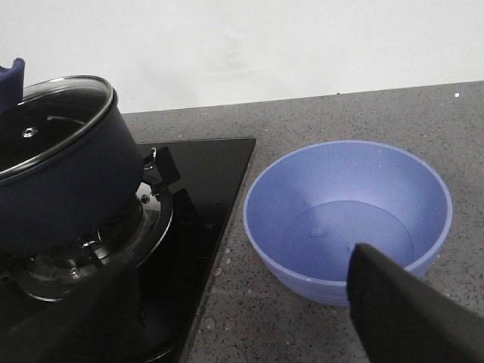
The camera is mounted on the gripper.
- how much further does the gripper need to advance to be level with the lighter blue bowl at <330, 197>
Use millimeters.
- about 220 millimeters
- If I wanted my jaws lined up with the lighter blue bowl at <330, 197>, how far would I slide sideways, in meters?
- 0.08 meters right
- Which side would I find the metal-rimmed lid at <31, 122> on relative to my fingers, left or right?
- left
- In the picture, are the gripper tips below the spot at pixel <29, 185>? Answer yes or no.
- yes
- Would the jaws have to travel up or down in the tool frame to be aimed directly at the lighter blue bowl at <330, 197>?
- down
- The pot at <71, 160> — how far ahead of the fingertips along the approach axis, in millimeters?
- about 178 millimeters
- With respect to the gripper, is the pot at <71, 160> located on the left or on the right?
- left
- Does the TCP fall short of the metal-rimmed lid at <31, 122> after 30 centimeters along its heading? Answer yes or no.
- no
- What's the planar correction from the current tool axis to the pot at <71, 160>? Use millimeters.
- 133 millimeters left / 21 millimeters down
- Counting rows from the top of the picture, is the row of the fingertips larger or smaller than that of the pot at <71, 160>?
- larger
